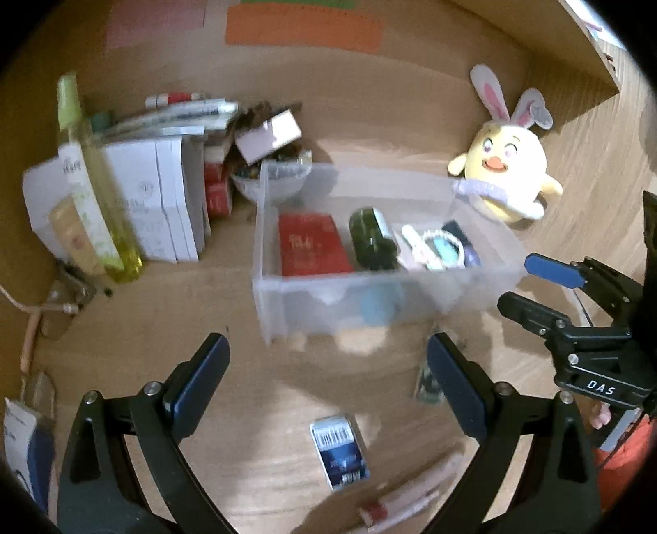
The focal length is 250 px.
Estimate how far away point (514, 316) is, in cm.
13.1
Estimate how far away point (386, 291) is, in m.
0.17
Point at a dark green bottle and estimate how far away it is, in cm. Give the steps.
Location: (375, 245)
Opposite edges: (353, 244), (393, 235)
Size in pixels = √((393 - 353)² + (244 - 235)²) = 41 px
Real size ≈ 3.9 cm
Depth = focal length × real size / size in pixels = 250 × 3.9 / 41 = 23.8 cm
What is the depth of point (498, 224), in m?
0.24
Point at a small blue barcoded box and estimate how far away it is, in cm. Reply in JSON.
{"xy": [336, 445], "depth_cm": 13.7}
